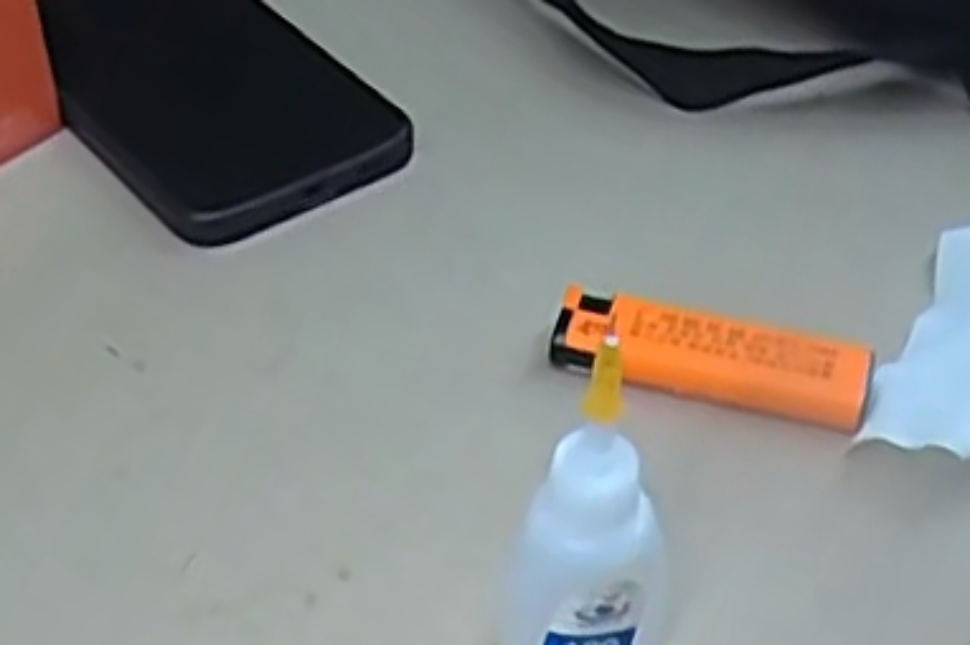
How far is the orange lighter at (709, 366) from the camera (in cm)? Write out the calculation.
Endpoints: (554, 323), (868, 390)
True size ≈ 8.2 cm
Size in pixels = √((868 - 554)² + (390 - 323)²) = 321 px
Focal length ≈ 1490 px
Distance from the camera = focal length × true size / size in pixels = 1490 × 8.2 / 321 = 38.1 cm
